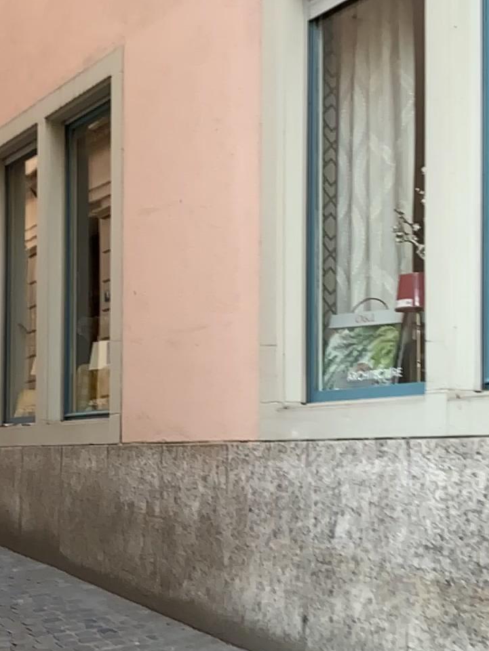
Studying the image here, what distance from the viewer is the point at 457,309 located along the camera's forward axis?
13.6 ft

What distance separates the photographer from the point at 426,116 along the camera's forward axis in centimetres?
430

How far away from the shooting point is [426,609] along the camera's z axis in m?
4.01

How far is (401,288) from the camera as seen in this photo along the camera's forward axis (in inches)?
178

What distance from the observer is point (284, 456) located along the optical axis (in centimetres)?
472

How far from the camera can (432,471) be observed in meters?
4.08

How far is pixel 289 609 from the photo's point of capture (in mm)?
4635
